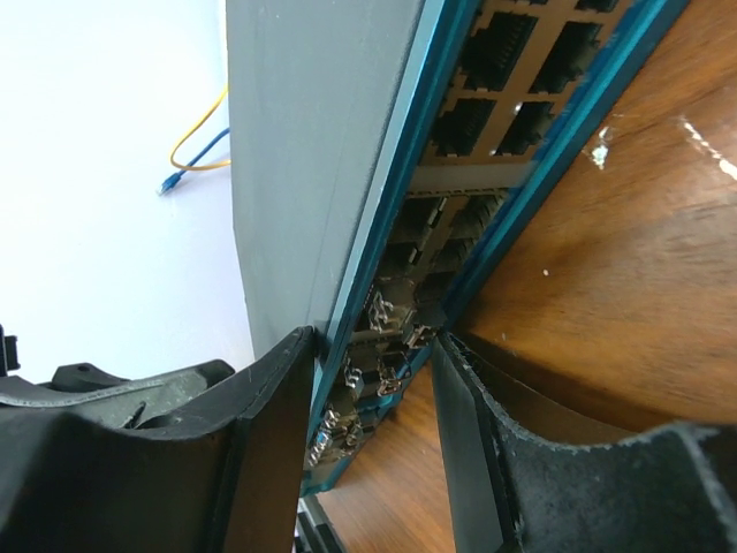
- measured depth of the spot at pixel [658, 201]: 77mm
- Distance (the spot at pixel [164, 358], the spot at pixel [181, 340]): 35mm
- lens-to-spot at pixel [349, 240] distance: 103mm
- the spot at pixel [332, 213] or the spot at pixel [641, 254] farther away: the spot at pixel [332, 213]
- camera depth of the spot at pixel [164, 358]: 653mm
- the spot at pixel [181, 340] range from camera: 663mm
- the spot at pixel [369, 113] distance to camera: 83mm
- the spot at pixel [658, 201] / the spot at pixel [369, 113] distance: 53mm
